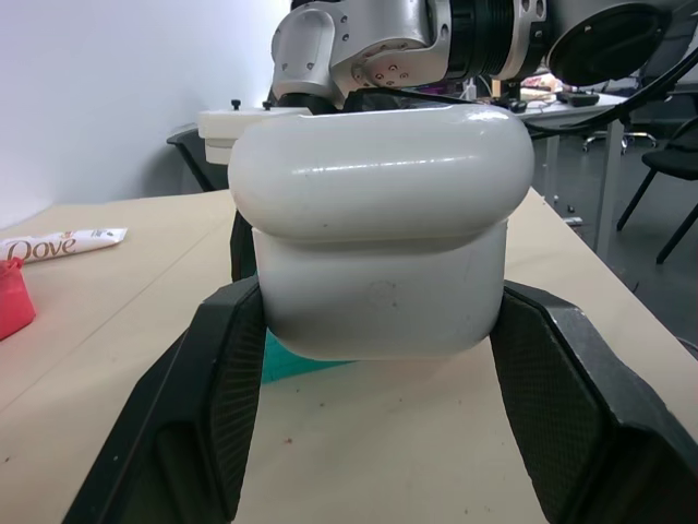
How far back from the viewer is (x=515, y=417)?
0.271ft

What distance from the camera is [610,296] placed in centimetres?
34.1

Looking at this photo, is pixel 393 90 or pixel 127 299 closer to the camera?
pixel 393 90

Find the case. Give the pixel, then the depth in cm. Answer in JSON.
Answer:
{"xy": [382, 229], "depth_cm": 7.6}

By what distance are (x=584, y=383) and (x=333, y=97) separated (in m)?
0.255

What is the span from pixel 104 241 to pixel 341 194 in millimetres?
600

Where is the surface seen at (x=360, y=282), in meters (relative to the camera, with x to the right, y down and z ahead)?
(0.003, 0.004, 0.083)

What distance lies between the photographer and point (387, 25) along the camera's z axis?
0.250m

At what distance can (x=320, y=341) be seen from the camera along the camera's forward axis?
0.293 feet

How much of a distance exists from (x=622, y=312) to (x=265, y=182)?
1.104ft

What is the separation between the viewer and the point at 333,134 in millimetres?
78

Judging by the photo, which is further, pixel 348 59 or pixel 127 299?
pixel 127 299

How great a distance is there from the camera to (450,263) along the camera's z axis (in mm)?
81

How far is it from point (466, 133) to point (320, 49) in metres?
0.218

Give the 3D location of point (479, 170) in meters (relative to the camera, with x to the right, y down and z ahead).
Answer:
(0.023, -0.015, 0.072)

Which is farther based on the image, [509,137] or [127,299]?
[127,299]

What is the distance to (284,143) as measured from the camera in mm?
78

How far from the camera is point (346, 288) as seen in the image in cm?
8.4
